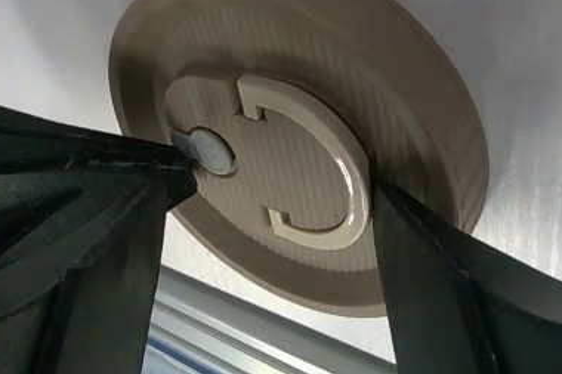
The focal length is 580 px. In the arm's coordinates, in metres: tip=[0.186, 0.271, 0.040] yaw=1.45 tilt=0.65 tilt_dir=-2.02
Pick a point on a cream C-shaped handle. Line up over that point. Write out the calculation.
Cream C-shaped handle: at (262, 93)
Where the gripper would land: (298, 165)
Gap right in the image: about -0.010 m
Gap up in the image: about 0.021 m
Image right, in the arm's axes = (cos(yaw), sin(yaw)) = (cos(1.45), sin(1.45)) = (0.121, 0.993)
Image up, in the arm's axes = (-sin(yaw), cos(yaw)) = (-0.993, 0.121)
Move = gap right * image right + gap up * image up = -0.010 * (0.121, 0.993) + 0.021 * (-0.993, 0.121) = (-0.022, -0.007) m
Target = tip + move = (0.186, 0.271) + (-0.022, -0.007) = (0.164, 0.264) m
Distance to move = sqrt((-0.022)^2 + (-0.007)^2) = 0.023 m
Lined up already (within 0.02 m)? 0.023 >= 0.02, so no
